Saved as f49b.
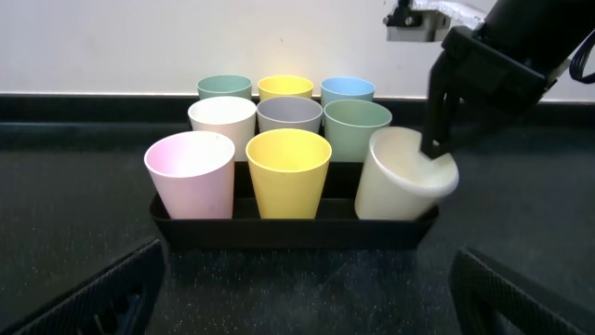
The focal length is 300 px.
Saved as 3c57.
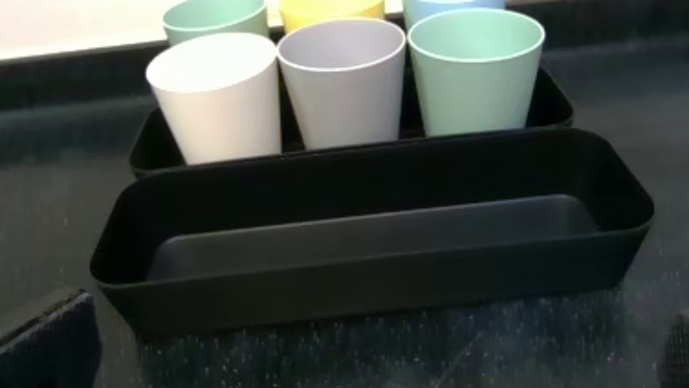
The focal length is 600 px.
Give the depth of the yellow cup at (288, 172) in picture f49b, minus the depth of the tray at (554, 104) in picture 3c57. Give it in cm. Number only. -13.6
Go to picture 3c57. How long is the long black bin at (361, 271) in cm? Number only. 27.6
